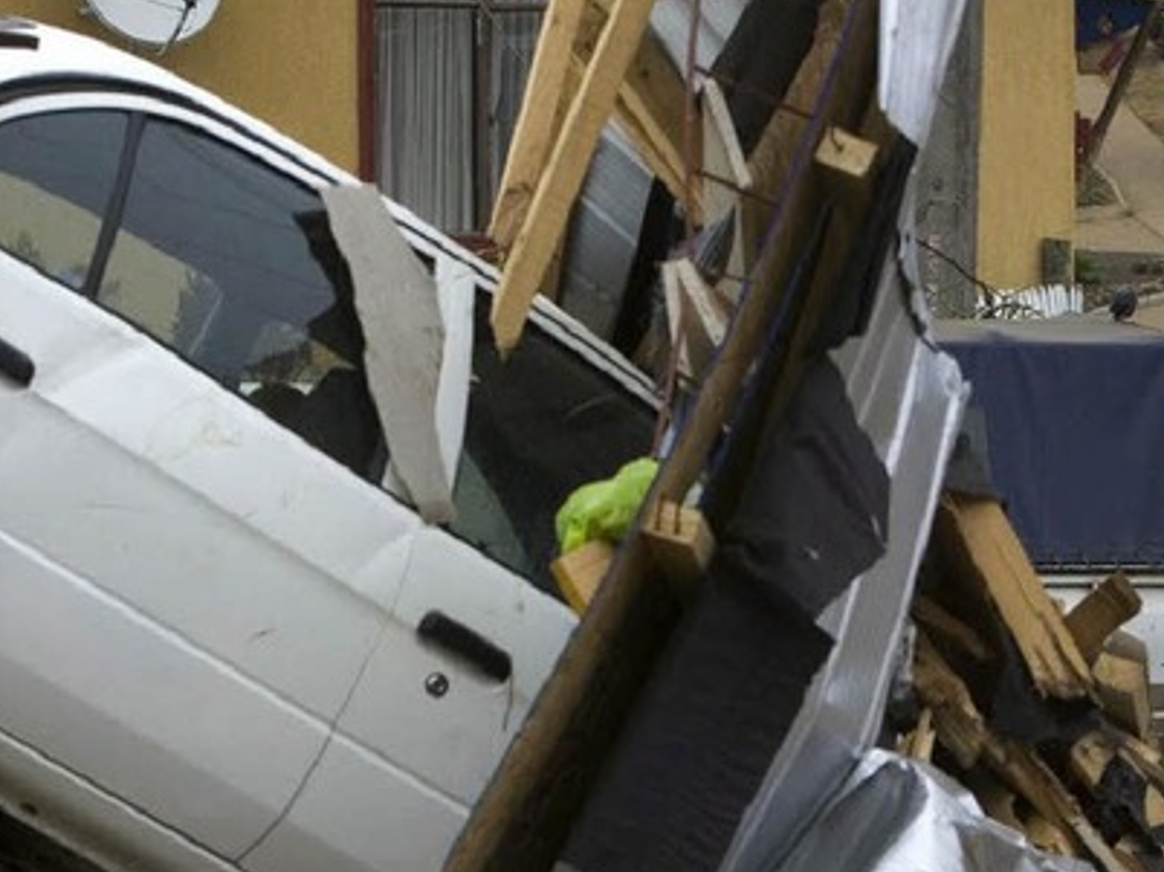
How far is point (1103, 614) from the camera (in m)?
7.168
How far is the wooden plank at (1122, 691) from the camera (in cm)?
713.7
